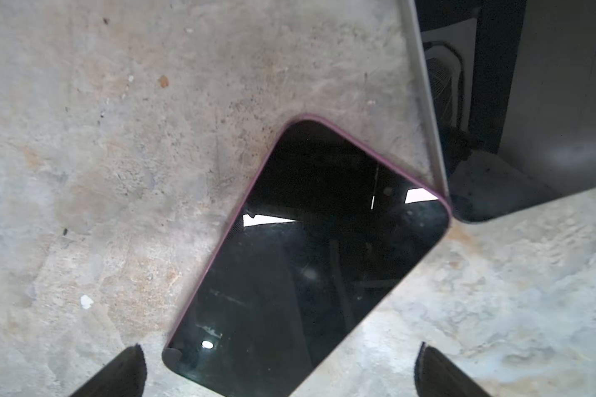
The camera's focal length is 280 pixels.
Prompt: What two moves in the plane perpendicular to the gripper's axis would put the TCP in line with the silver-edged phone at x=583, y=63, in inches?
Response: Right by 3.5 in; up by 3.3 in

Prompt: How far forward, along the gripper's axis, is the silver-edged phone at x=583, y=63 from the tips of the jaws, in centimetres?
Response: Approx. 2.7 cm

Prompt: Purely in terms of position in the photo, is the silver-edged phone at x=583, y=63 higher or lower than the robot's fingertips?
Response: Higher

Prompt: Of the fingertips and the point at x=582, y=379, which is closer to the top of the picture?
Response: The fingertips

